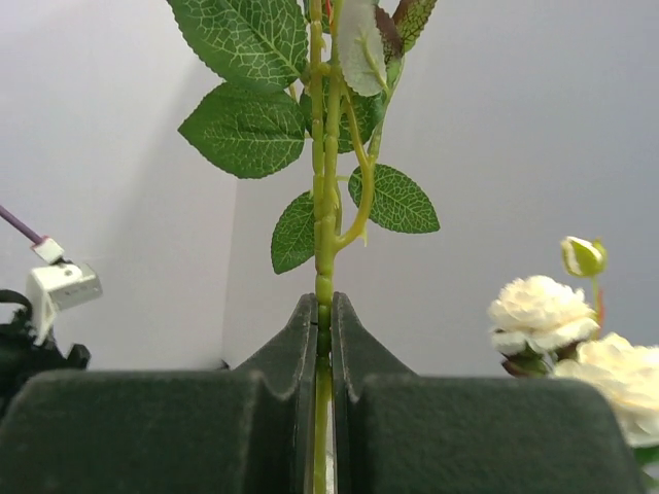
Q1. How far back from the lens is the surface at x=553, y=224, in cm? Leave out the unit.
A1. 51.7

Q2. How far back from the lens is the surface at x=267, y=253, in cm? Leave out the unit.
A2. 86.7

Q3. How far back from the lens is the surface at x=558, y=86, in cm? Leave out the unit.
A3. 49.0

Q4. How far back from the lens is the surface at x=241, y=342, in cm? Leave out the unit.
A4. 96.7

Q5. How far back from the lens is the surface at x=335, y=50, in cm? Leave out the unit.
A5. 11.6

